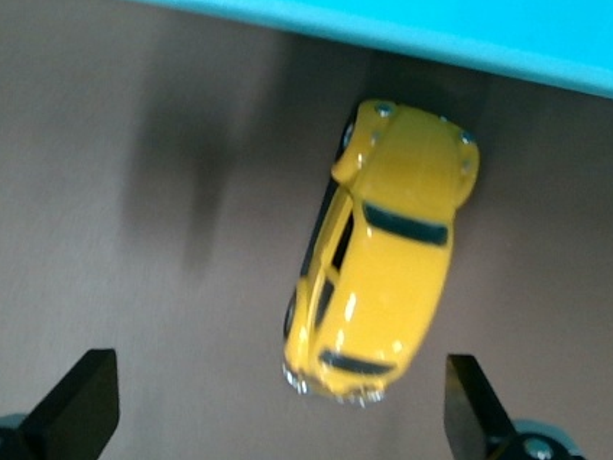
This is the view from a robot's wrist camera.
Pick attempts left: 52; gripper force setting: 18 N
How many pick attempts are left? 52 pick attempts
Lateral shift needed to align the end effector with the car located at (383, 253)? 3.1 centimeters to the right
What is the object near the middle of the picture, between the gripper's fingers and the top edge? A yellow toy car
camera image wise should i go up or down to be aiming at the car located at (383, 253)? Up
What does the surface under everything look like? It is a plain, smooth, greyish surface.
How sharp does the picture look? Slightly soft and blurry
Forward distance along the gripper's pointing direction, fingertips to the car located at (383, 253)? 2.1 centimeters
